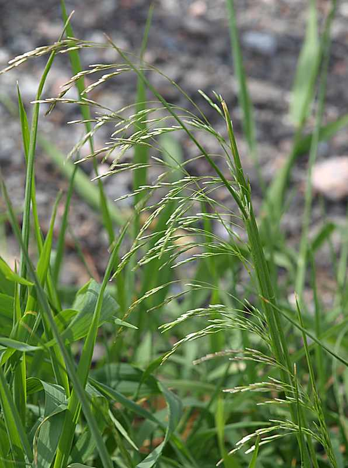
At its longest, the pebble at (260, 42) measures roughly 33 millimetres.
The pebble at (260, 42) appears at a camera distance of 891 millimetres.
